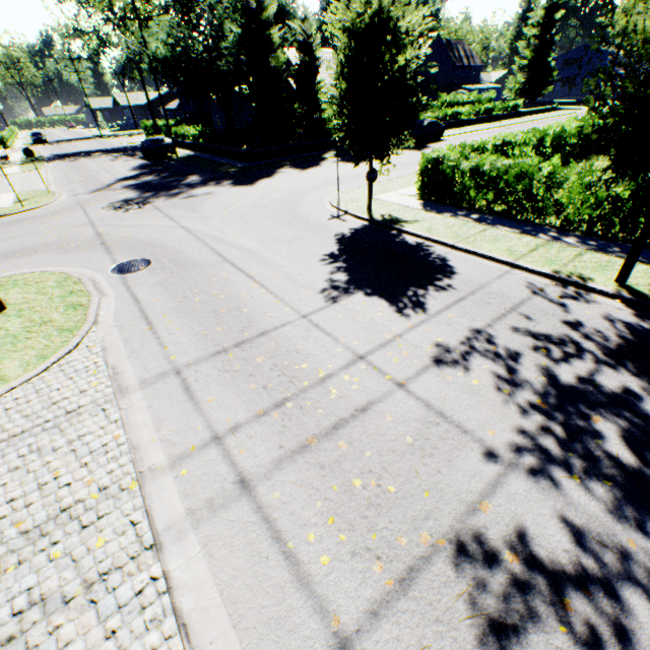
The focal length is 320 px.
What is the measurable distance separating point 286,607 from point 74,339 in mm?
6390

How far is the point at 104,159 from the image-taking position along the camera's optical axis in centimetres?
3119

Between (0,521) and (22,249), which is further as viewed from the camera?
(22,249)

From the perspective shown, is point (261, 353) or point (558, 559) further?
point (261, 353)

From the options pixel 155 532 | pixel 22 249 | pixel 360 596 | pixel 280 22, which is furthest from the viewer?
pixel 280 22

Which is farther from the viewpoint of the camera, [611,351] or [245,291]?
[245,291]

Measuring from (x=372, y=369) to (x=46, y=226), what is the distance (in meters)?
15.7

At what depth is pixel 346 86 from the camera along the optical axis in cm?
949

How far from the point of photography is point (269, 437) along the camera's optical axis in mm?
4543

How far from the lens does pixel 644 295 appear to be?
6.82 m

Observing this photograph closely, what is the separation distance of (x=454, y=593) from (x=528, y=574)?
2.50 feet

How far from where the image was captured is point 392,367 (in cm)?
558

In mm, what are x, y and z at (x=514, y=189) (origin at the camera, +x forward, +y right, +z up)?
(10594, 6174, 4420)

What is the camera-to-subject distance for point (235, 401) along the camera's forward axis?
5.11m

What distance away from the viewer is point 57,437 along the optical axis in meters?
4.71

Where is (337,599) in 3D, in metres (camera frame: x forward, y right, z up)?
(3.04, 0.12, -2.57)

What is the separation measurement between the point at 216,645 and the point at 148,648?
0.59m

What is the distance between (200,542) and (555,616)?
3.43m

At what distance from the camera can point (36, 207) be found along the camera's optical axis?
1631 centimetres

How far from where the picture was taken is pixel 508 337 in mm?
6070

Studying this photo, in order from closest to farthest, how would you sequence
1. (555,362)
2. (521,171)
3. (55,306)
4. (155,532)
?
(155,532), (555,362), (55,306), (521,171)

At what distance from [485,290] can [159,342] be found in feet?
23.6

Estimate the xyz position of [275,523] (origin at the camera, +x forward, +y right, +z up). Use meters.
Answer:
(3.62, -0.55, -2.21)
